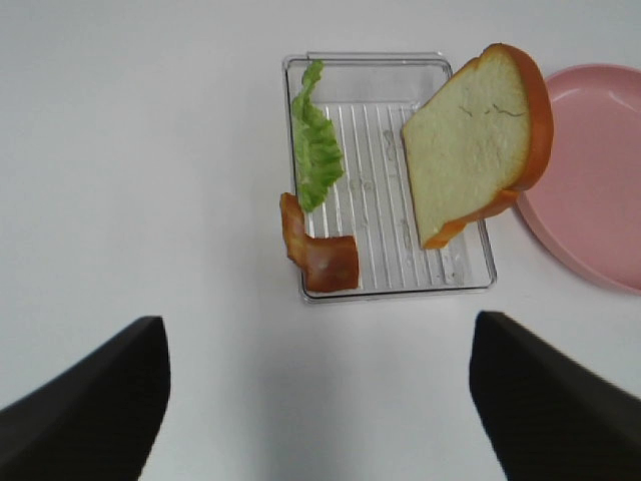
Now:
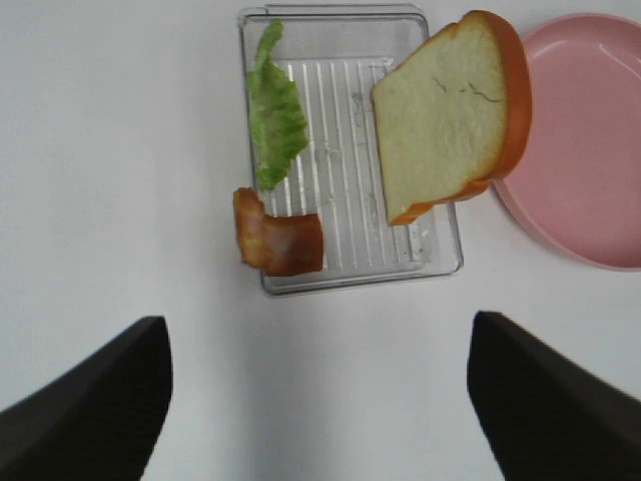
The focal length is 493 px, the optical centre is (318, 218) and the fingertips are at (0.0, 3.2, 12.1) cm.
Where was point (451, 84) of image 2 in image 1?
[476, 109]
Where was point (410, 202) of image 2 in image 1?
[442, 222]
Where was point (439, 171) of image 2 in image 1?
[469, 188]
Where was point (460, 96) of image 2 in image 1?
[485, 117]
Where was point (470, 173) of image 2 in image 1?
[499, 183]
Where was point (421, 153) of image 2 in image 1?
[451, 175]
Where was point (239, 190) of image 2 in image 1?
[286, 194]
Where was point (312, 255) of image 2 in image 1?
[349, 273]
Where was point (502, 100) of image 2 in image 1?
[524, 113]
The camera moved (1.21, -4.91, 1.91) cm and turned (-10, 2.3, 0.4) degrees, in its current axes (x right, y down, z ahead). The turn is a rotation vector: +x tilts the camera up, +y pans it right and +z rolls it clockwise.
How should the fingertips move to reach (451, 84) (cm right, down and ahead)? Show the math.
Match in image 1: (476, 109)
Lens distortion: small
Without the rotation = (476, 109) rotated by (10, -2.3, -0.4) degrees = (462, 15)
Parallax in y = 15 - 84 = -69 px
Pixels from centre = 15 - 218 = -203 px
Depth = (focal length * move down - pixels from centre * move ahead) / parallax = (493 * (-4.91) - (-203) * 1.91) / (-69) = (-2420.63 - (-387.73)) / (-69) = -2032.9 / (-69) = 29.5 cm
Right of the camera: about 7.8 cm
Down from the camera: about -7.9 cm
Offset = (right, down, depth) - fingertips = (7.8, -7.9, 29.5) - (0.0, 3.2, 12.1) = (7.8, -11.1, 17.4) cm
Between the fingers? no
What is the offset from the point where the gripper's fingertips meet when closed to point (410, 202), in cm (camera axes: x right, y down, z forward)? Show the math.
Match in image 1: (442, 222)
Lens distortion: small
Without the rotation = (442, 222) rotated by (10, -2.3, -0.4) degrees = (422, 135)
Parallax in y = 135 - 202 = -67 px
Pixels from centre = 135 - 218 = -83 px
Depth = (focal length * move down - pixels from centre * move ahead) / parallax = (493 * (-4.91) - (-83) * 1.91) / (-67) = (-2420.63 - (-158.53)) / (-67) = -2262.1 / (-67) = 33.8 cm
Right of the camera = (x - centre x) * depth / focal length = (410 - 318) * 33.8 / 493 = 6.3 cm
Down from the camera = (y - centre y) * depth / focal length = (202 - 218) * 33.8 / 493 = -1.1 cm
Offset = (right, down, depth) - fingertips = (6.3, -1.1, 33.8) - (0.0, 3.2, 12.1) = (6.3, -4.3, 21.7) cm
Between the fingers? no
